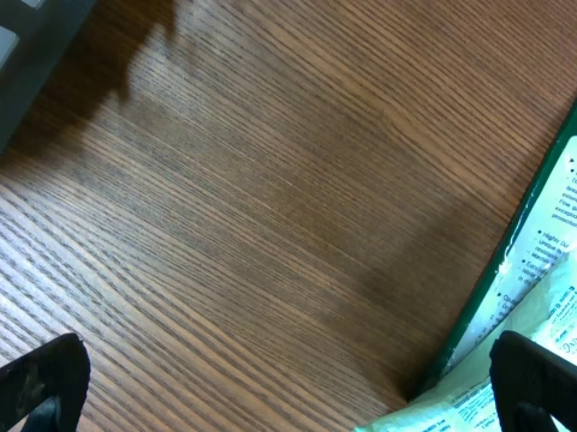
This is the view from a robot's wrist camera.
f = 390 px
(1) The spot at <507, 205> is less than 110 millimetres from camera, true? Reply YES or NO.
Solution: NO
(2) The spot at <153, 289> is less than 130 millimetres from camera, true? Reply YES or NO.
Solution: NO
(3) The spot at <551, 201> is less than 400 millimetres from camera, true? Reply YES or NO.
Solution: YES
